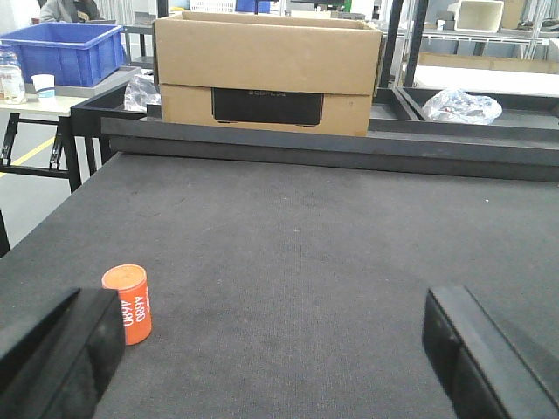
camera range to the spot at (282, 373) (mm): 443
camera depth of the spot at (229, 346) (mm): 472
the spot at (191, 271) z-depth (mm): 596
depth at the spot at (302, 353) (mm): 469
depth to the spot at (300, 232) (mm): 700
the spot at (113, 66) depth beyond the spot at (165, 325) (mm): 1362
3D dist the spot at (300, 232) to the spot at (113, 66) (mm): 1490
